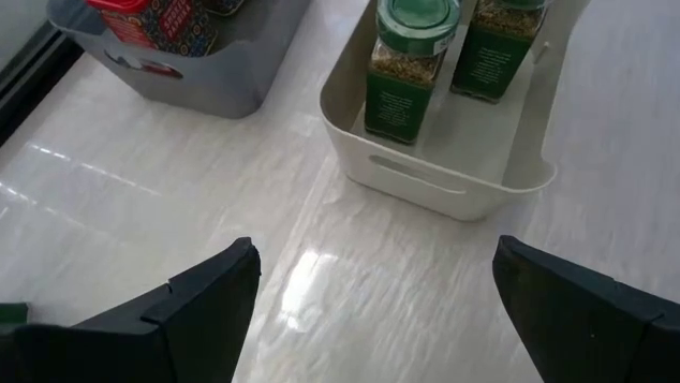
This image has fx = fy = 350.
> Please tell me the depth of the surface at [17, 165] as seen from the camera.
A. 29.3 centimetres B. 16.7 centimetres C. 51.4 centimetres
A
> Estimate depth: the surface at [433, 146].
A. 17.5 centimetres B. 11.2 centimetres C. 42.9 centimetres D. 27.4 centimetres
D
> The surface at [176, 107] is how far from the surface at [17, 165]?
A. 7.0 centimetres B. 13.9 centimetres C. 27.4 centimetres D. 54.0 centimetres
B
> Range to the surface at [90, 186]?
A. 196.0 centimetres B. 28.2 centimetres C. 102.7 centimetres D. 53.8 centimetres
B
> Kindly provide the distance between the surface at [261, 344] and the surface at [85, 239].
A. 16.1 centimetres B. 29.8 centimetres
A
